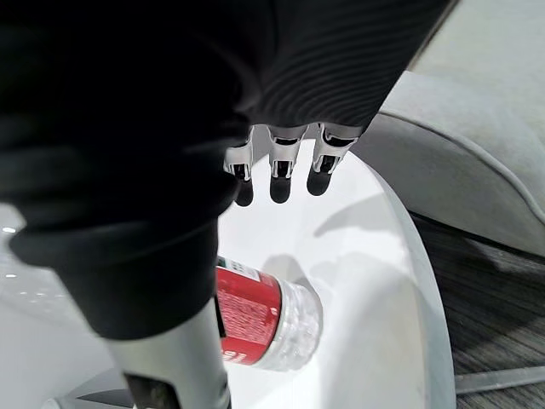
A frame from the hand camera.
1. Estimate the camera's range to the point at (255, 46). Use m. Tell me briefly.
The point at (255, 46) lies at roughly 0.046m from the camera.
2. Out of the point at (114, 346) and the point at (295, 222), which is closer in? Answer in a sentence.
In the comparison between the point at (114, 346) and the point at (295, 222), the closer to the camera is the point at (114, 346).
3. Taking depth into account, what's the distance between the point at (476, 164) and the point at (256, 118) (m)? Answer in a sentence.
The segment joining the point at (476, 164) and the point at (256, 118) has a length of 0.264m.
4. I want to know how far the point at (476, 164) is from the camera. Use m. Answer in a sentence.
Looking through the camera, the point at (476, 164) is about 0.240m away.
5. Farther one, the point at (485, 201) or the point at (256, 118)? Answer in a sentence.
Of the point at (485, 201) and the point at (256, 118), the one with the larger depth is the point at (485, 201).
